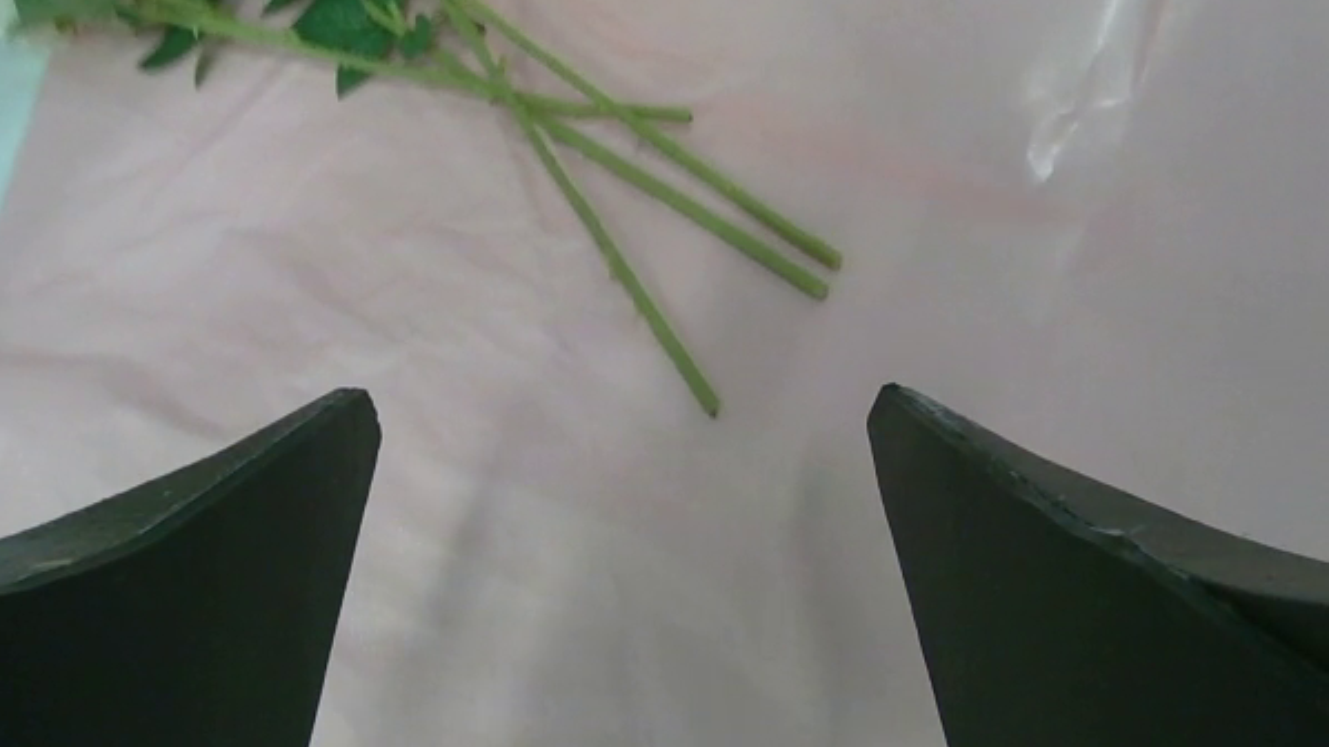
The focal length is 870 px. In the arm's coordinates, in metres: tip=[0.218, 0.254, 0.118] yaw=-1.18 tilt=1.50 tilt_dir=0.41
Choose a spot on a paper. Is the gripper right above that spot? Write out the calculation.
Paper: pixel (1001, 23)
Where the gripper would land: (740, 591)
Offset right in the picture ≈ 0.106 m
Offset up in the picture ≈ 0.173 m
Picture right, in the arm's axes = (cos(yaw), sin(yaw)) = (cos(-1.18), sin(-1.18)) = (0.381, -0.925)
Picture up, in the arm's axes = (-sin(yaw), cos(yaw)) = (0.925, 0.381)
Move = offset right * picture right + offset up * picture up = 0.106 * (0.381, -0.925) + 0.173 * (0.925, 0.381) = (0.200, -0.032) m
Goal = tip + move = (0.218, 0.254) + (0.200, -0.032) = (0.418, 0.222) m
Length of the move = sqrt(0.200^2 + (-0.032)^2) = 0.203 m
Lined up (within 0.02 m)? 0.203 >= 0.02, so no
